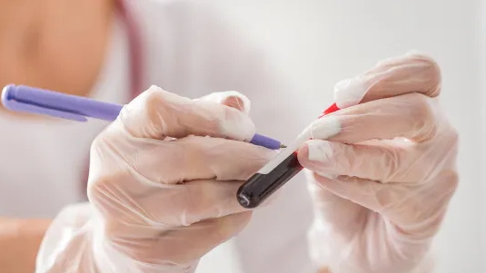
For the point at (417, 234) versus the pen barrel at pixel (68, 102), closer to the camera is the pen barrel at pixel (68, 102).
For the point at (402, 150) versus the blood collection tube at pixel (274, 172), closer to the camera is the blood collection tube at pixel (274, 172).
From the lens, the point at (238, 154) is about 422 mm away.
The distance between the lens and the point at (125, 145) is 422 mm.
The straight-line distance between the pen barrel at pixel (68, 102) and the blood collection tube at pixel (274, 172) is 115 mm.
